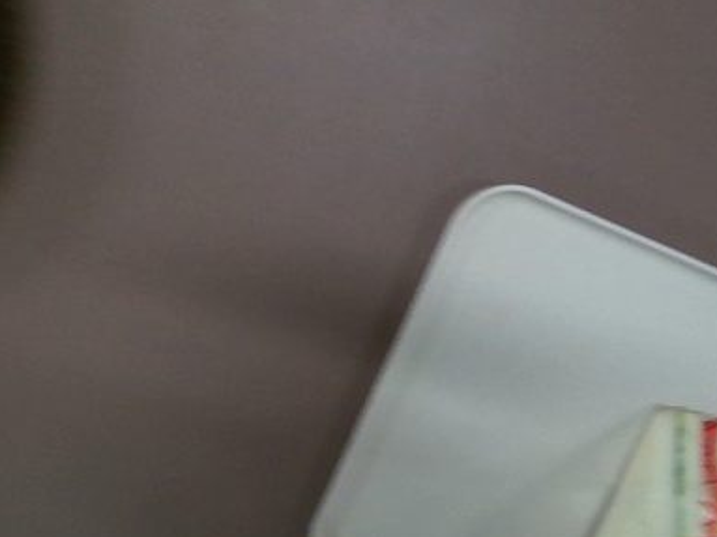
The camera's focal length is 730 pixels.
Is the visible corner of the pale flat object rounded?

Yes, its visible corner is rounded.

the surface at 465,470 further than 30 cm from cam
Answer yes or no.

yes

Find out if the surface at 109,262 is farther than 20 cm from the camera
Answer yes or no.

yes

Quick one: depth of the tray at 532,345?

Estimated at 42.0 cm.

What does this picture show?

It shows the corner of a pale, tray-like object on a dull brown surface, with part of a cream, green and red item on it.

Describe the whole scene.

A plain greyish-brown surface fills much of the view, with a dark blur at the upper left edge. A pale, flat object with a rounded corner and a raised rim extends out of the frame at the lower right. On it, at the bottom right corner, is part of a cream-coloured item with a green stripe and a red area.

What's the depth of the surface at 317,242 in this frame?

It's 41.5 cm away.

